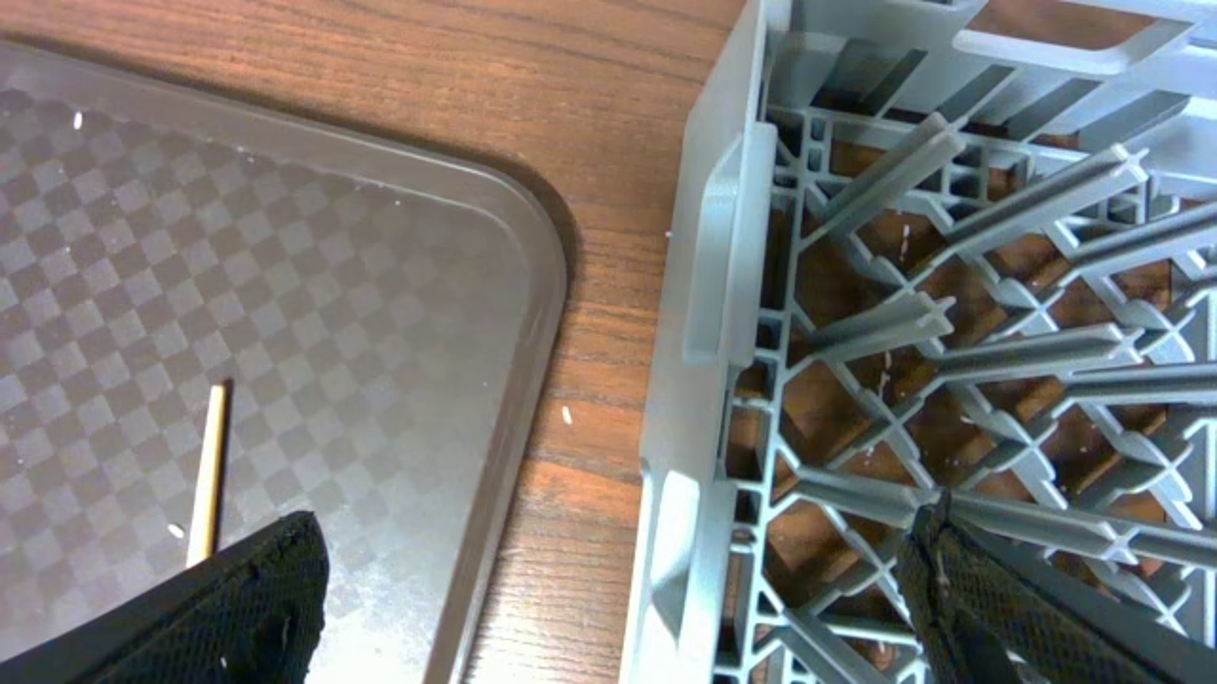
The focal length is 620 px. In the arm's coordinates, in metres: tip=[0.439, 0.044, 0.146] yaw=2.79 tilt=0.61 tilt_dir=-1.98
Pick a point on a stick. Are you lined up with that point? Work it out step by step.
Stick: pixel (204, 529)
Where the gripper would land if lowered vertically: (588, 496)
Error right in the picture: about -0.147 m
Error up in the picture: about -0.014 m
Picture right, in the arm's axes = (cos(yaw), sin(yaw)) = (cos(2.79), sin(2.79)) = (-0.939, 0.344)
Picture up, in the arm's axes = (-sin(yaw), cos(yaw)) = (-0.344, -0.939)
Move = error right * picture right + error up * picture up = -0.147 * (-0.939, 0.344) + (-0.014) * (-0.344, -0.939) = (0.143, -0.037) m
Goal = tip + move = (0.439, 0.044) + (0.143, -0.037) = (0.582, 0.007) m
Distance to move = sqrt(0.143^2 + (-0.037)^2) = 0.148 m
Lined up (within 0.02 m)? 0.148 >= 0.02, so no
